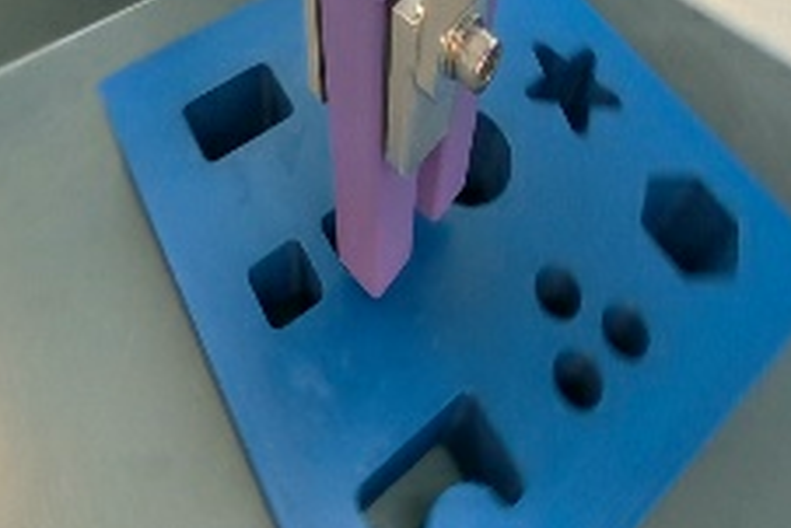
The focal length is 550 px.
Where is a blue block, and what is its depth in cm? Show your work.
Position in the image: (610, 284)
Opposite edges: (226, 398), (748, 175)
Apparent span = √((748 - 226)² + (398 - 175)²) = 568 px
True span ≈ 23.4 cm
Depth = focal length · true span / apparent span = 550 · 23.4 / 568 = 22.7 cm
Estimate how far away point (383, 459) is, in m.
0.181
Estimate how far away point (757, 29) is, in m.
0.063
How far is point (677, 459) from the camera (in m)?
0.187
